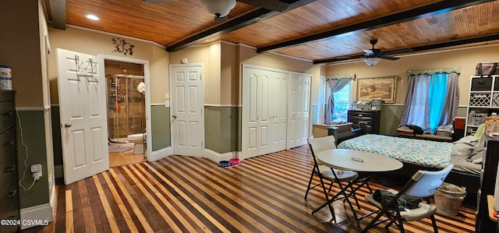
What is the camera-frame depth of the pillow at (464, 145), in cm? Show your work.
Edge pixels: (452, 145), (477, 145)
Actual size across the view ≈ 32.2 cm
Apparent size = 477 - 452 = 25 px
Focal length ≈ 220 px
Distance = focal length · actual size / apparent size = 220 · 32.2 / 25 = 283.4 cm
